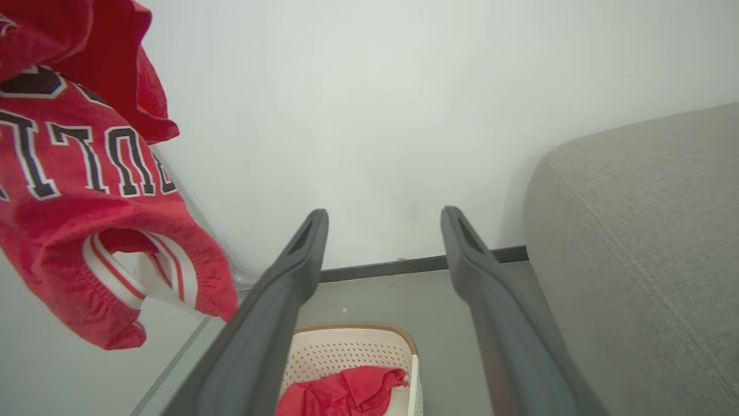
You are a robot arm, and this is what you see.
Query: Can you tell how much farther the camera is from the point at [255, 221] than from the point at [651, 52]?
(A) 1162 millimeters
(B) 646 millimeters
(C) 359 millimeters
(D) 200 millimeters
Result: (C)
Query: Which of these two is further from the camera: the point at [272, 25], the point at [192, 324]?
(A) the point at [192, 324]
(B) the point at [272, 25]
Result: (A)
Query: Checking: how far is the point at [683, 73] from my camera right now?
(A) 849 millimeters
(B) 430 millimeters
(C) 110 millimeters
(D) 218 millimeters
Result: (B)
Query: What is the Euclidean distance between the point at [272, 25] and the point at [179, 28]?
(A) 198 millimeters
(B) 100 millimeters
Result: (A)
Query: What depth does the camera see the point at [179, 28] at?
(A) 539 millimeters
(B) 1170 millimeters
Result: (A)
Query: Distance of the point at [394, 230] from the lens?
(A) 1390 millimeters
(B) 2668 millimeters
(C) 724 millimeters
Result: (C)
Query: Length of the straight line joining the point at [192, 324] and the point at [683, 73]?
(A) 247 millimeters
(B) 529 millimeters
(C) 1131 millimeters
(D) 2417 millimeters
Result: (C)
